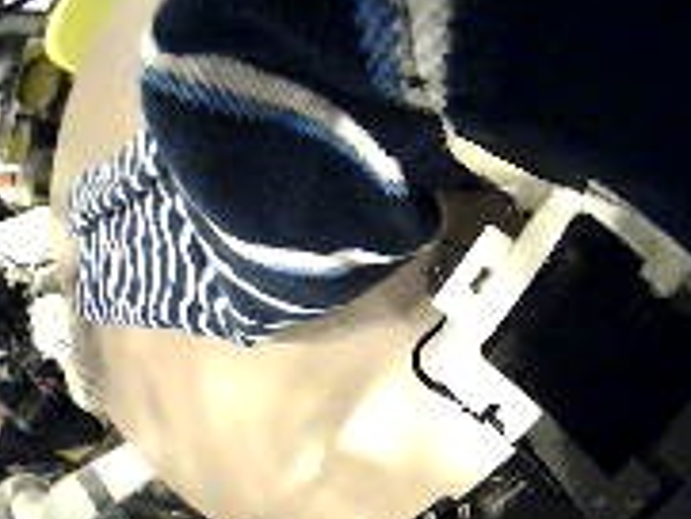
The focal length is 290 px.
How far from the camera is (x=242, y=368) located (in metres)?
0.215

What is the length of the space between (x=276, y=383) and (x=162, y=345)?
0.156 m

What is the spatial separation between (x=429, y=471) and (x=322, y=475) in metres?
0.089

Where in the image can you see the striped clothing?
[280,135]

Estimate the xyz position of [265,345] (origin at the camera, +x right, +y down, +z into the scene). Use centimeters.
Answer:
(-6.0, 6.3, 20.3)

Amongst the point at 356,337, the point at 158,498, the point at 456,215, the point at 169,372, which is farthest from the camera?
the point at 158,498

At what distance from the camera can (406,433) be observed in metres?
0.160

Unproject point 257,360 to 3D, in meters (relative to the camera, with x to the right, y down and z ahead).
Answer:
(-0.069, 0.076, 0.207)

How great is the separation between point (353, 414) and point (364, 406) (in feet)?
0.038

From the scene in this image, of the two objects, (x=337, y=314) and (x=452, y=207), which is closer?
(x=452, y=207)

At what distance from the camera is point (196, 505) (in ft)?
0.912

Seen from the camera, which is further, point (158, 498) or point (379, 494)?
point (158, 498)

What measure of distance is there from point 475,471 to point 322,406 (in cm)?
11.4

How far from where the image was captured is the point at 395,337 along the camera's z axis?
16.4 cm

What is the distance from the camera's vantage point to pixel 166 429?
0.920 ft

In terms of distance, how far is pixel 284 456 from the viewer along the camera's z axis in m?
0.202

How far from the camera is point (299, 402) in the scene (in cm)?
19.3

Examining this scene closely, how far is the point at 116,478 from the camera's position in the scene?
1.101 ft
